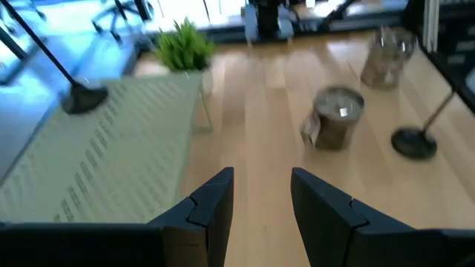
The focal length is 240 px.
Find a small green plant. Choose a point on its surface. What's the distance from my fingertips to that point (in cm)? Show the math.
Where the fingertips would meet: pixel (261, 178), depth ≈ 11.0 cm
Small green plant: pixel (183, 51), depth ≈ 44.6 cm
Forward = object depth - fingertip depth = 44.6 - 11.0 = 33.6 cm
Right of the fingertips ≈ -11.4 cm
Down from the fingertips ≈ -17.7 cm
Distance = sqrt(forward^2 + right^2 + down^2) = sqrt(33.6^2 + (-11.4)^2 + (-17.7)^2) = 39.7 cm
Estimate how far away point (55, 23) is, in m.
2.96
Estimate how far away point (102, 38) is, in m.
2.61
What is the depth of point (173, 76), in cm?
38.0
